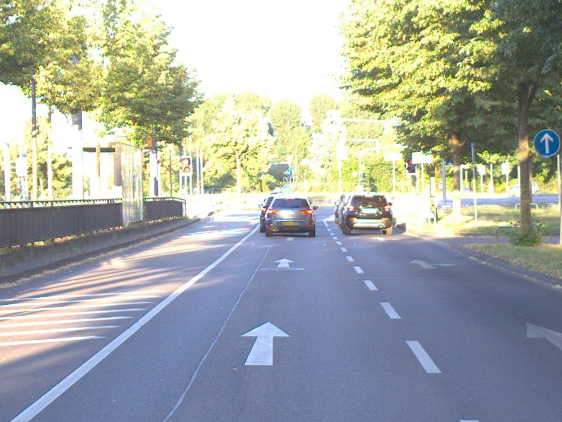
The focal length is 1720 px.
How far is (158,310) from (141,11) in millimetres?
30217

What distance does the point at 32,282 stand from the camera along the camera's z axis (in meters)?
29.6

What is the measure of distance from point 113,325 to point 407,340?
3.85 metres

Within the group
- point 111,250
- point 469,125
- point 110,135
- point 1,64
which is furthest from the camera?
point 469,125

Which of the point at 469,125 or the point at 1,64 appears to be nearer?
the point at 1,64

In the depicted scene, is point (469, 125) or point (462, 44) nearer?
point (462, 44)

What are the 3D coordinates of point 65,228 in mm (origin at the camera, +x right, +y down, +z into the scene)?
(-4842, 393, 38631)

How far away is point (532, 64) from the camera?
34.7 m

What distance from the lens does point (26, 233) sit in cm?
3355

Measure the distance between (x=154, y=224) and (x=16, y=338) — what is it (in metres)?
39.6

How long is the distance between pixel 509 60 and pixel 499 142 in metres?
35.5

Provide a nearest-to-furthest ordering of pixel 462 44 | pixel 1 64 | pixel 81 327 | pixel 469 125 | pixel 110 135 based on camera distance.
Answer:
1. pixel 81 327
2. pixel 1 64
3. pixel 462 44
4. pixel 110 135
5. pixel 469 125

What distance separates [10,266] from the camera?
30939mm

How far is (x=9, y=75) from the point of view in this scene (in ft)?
107

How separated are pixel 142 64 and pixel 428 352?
35.1 metres

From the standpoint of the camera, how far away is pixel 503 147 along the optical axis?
6976 centimetres

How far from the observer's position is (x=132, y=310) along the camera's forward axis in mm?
23160

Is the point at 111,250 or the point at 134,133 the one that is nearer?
the point at 111,250

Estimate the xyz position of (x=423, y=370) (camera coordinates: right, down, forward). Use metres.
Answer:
(1.29, 1.42, 15.44)

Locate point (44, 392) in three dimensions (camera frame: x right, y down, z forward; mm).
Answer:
(-1879, 1435, 13690)

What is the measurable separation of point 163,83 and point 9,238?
20.7 metres

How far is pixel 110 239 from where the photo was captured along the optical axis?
45.8m

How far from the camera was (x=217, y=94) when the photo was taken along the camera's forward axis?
72.0 m
